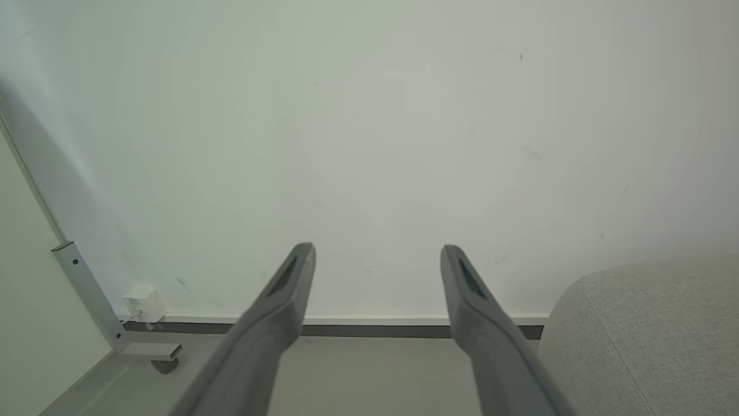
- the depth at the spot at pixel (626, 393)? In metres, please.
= 0.25
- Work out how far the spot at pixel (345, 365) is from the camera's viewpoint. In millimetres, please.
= 737
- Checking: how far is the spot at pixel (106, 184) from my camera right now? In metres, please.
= 0.81
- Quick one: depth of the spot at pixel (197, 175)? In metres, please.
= 0.74
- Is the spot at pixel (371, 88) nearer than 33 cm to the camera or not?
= No
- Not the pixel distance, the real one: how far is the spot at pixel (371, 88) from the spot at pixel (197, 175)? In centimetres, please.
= 44
